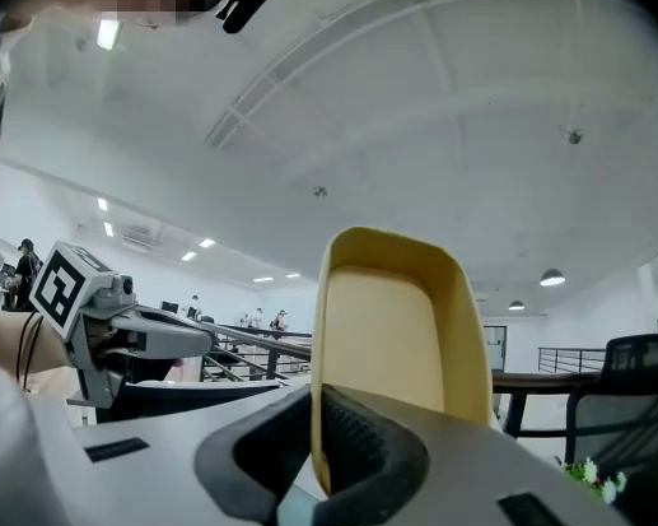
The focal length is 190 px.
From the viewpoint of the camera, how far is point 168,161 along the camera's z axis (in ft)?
6.086

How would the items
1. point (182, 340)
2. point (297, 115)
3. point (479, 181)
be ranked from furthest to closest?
point (479, 181), point (297, 115), point (182, 340)

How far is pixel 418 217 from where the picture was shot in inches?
142.47

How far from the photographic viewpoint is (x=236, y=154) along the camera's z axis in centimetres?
255.5

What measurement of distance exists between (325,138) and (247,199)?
1.406 m

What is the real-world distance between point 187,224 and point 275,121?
1.714m

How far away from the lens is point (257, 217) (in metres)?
2.873

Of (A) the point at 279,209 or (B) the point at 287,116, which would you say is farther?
(A) the point at 279,209

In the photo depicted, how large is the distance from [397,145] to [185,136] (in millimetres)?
2819

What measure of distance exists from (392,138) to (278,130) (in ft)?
4.927

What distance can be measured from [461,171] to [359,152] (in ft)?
5.195

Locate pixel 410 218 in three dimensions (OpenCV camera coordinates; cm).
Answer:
(161.6, -91.1, 369.2)

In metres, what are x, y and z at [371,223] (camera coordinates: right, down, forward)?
(0.876, -0.834, 3.996)

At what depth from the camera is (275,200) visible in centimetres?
310.4

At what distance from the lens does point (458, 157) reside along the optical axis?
7.750 feet

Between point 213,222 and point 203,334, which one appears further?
point 213,222

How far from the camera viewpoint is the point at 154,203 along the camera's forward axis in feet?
5.773

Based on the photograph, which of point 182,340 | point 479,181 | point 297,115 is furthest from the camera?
point 479,181

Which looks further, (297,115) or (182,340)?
(297,115)

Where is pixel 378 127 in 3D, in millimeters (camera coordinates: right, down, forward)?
(632, -1735, 2219)

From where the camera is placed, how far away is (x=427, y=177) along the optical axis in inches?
110.22

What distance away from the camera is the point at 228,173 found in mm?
2489

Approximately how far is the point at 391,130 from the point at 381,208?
1524 millimetres
